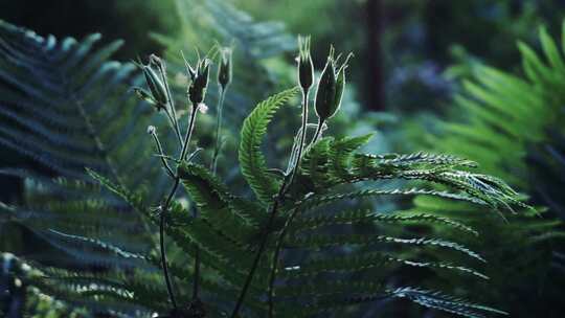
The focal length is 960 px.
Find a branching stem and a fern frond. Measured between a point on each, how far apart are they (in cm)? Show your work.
Branching stem: pixel (162, 242), depth ~ 31.7 cm
Fern frond: pixel (253, 145), depth ~ 32.6 cm
Difference in the image plane ~ 4.3 cm
Depth difference = 32.6 - 31.7 = 0.9 cm
Straight-line distance = sqrt(difference in the image plane**2 + depth difference**2) = sqrt(4.3**2 + 0.9**2) = 4.4 cm
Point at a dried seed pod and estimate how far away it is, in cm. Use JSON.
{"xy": [326, 90], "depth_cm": 32.3}
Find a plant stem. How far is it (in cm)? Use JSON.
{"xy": [213, 172], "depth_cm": 37.0}
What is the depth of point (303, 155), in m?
0.321
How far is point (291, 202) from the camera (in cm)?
33.0
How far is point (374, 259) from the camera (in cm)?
35.8
